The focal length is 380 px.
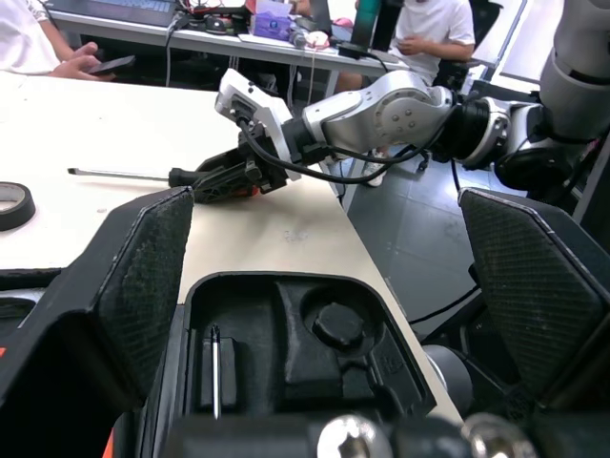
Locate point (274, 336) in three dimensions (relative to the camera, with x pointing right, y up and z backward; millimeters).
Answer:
(-21, -75, -254)

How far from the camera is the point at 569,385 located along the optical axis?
6.3cm

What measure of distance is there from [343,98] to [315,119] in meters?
0.035

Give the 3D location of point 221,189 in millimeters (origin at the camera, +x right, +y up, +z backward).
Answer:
(-89, 39, -397)

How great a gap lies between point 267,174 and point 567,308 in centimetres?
34.4

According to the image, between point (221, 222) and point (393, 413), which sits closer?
point (393, 413)

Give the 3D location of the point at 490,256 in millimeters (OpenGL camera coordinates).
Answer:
(43, -7, -86)

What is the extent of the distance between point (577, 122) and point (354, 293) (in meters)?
0.233

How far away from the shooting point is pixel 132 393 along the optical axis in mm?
66

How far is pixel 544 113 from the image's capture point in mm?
324

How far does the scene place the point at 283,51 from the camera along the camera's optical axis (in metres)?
1.106

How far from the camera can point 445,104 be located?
34.9cm

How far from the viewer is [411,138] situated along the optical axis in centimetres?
36.3

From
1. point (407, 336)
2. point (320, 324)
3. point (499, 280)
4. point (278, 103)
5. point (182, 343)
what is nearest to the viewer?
point (499, 280)

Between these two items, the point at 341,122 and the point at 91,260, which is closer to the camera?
the point at 91,260

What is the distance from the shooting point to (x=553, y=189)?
34.3 centimetres

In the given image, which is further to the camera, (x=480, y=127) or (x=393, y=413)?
(x=480, y=127)

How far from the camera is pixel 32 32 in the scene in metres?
0.917

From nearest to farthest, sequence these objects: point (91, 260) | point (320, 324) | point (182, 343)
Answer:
point (91, 260)
point (182, 343)
point (320, 324)

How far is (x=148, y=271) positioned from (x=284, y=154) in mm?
306

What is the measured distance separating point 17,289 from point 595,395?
10.95 inches

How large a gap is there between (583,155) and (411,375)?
251mm

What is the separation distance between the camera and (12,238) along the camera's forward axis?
1.052ft
